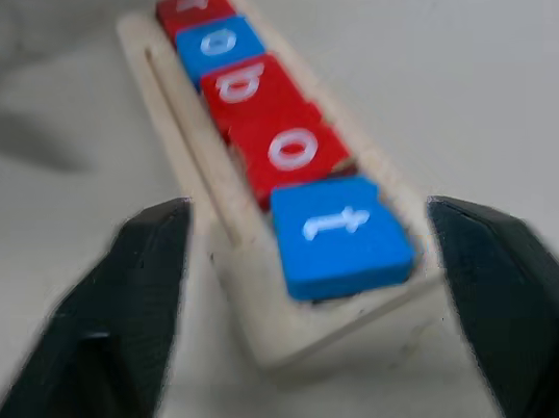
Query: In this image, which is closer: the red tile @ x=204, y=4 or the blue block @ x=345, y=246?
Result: The blue block sits closer.
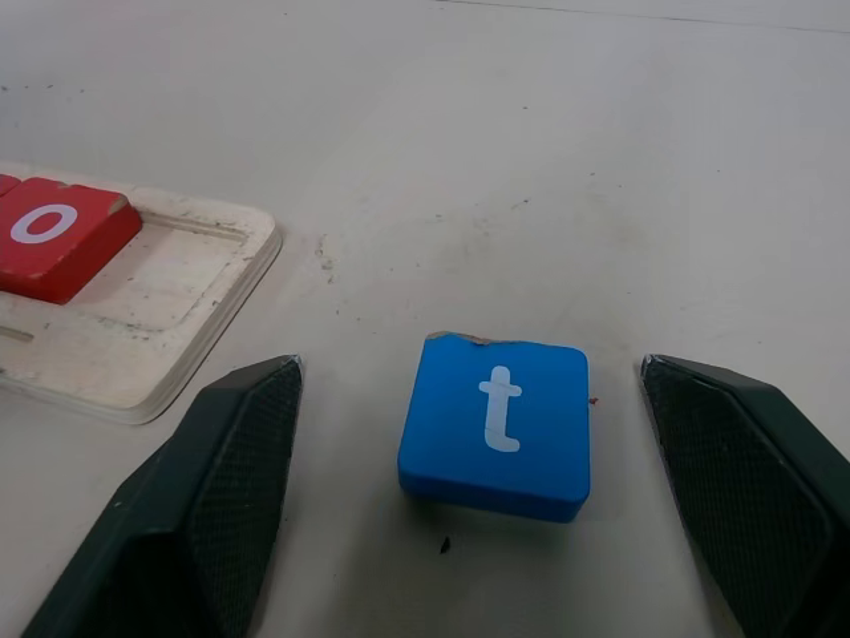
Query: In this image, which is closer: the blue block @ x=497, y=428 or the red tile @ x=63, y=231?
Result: The blue block sits closer.
